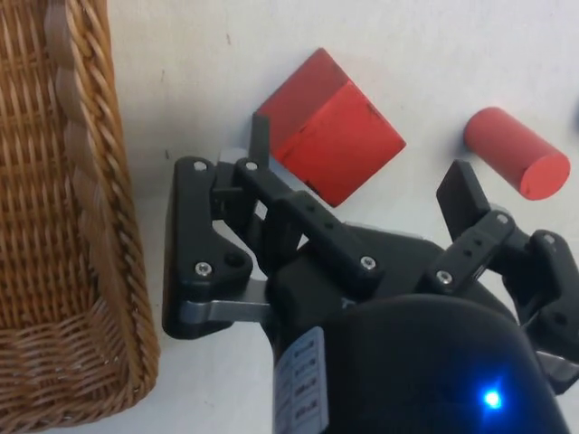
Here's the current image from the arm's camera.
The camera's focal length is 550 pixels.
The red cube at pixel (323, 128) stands 5.0 cm high.
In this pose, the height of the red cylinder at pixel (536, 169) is 6.1 cm.
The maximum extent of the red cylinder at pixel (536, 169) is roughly 6.4 cm.
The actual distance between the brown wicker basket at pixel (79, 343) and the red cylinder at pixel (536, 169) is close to 26.6 cm.
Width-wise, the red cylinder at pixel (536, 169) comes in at 2.8 cm.
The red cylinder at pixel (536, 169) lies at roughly 28.3 cm from the camera.
